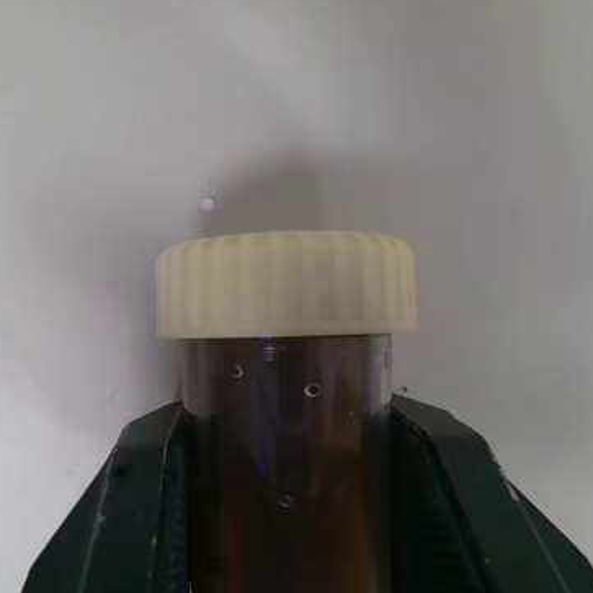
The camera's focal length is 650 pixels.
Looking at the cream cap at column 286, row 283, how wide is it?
0.012 m.

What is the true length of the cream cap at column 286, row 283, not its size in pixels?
0.033 m.

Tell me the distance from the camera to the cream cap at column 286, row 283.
0.076 m.

